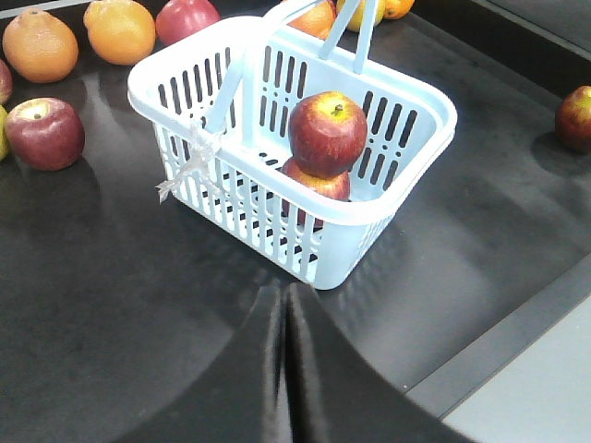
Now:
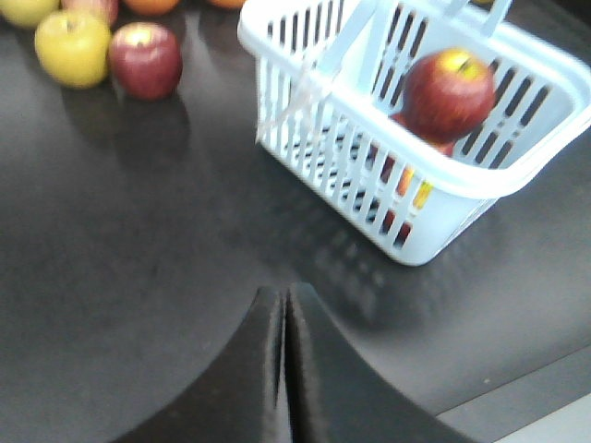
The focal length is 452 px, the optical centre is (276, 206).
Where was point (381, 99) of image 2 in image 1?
[282, 135]
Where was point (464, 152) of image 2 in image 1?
[360, 176]
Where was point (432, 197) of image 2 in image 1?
[326, 230]
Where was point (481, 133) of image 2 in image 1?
[370, 157]
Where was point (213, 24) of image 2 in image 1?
[113, 83]
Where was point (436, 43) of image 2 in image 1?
[317, 82]
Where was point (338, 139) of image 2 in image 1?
[239, 185]
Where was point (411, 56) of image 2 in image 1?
[299, 96]
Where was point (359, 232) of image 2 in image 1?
[277, 265]
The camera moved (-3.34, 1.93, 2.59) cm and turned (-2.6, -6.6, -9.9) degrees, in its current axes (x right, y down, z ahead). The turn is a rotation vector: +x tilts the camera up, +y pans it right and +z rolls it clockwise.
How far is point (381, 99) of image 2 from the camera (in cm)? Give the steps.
In image 1: (282, 135)
Lens distortion: small
With the camera's turn undone = (282, 135) rotated by (2.6, 6.6, 9.9) degrees = (349, 120)
Shift in x = 349 - 381 = -32 px
Pixels from centre = 349 - 276 = 73 px
Depth = (focal length * move right - pixels from centre * move ahead) / shift = (452 * (-3.34) - 73 * 2.59) / (-32) = (-1509.68 - 189.07) / (-32) = -1698.75 / (-32) = 53.1 cm
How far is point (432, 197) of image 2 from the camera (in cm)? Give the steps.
In image 1: (326, 230)
Lens distortion: small
With the camera's turn undone = (326, 230) rotated by (2.6, 6.6, 9.9) degrees = (376, 223)
Shift in x = 376 - 432 = -56 px
Pixels from centre = 376 - 276 = 100 px
Depth = (focal length * move right - pixels from centre * move ahead) / shift = (452 * (-3.34) - 100 * 2.59) / (-56) = (-1509.68 - 259) / (-56) = -1768.68 / (-56) = 31.6 cm
